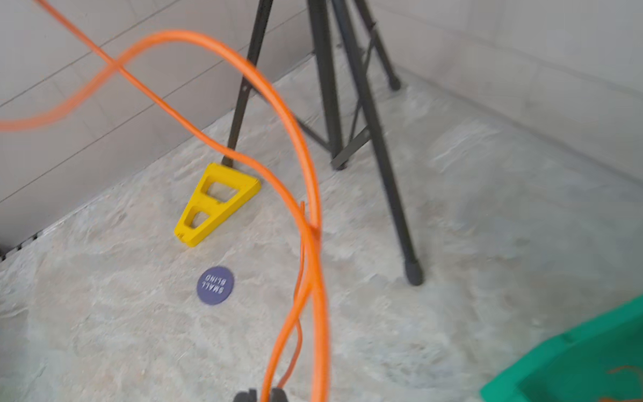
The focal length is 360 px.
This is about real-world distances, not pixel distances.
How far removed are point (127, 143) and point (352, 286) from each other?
0.499 m

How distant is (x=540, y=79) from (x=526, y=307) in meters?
0.258

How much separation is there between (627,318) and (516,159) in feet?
0.744

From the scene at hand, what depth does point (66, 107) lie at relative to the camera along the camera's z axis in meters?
0.540

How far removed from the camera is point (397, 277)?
0.420 metres

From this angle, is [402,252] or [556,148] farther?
[556,148]

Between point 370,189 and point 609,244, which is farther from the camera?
point 370,189

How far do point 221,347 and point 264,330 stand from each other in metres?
0.052

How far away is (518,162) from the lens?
485mm

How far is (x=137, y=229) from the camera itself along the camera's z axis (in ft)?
1.693

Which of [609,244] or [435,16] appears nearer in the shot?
[609,244]

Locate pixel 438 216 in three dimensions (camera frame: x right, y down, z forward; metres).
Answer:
(0.131, 0.017, 0.458)

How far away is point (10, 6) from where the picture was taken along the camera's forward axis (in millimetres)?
433

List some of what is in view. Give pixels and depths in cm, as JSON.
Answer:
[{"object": "tripod", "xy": [320, 26], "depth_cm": 35.2}]

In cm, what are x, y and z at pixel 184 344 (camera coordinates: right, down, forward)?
(-16.3, 15.7, 40.3)

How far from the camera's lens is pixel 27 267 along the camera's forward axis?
50.3 cm

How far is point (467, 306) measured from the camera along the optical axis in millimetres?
393

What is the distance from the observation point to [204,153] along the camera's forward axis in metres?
0.591
